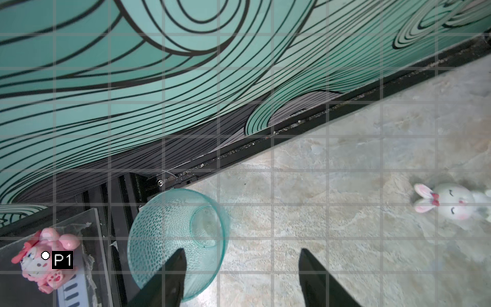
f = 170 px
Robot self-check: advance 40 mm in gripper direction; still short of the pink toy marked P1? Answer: Yes
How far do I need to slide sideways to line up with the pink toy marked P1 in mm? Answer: Left by 235 mm
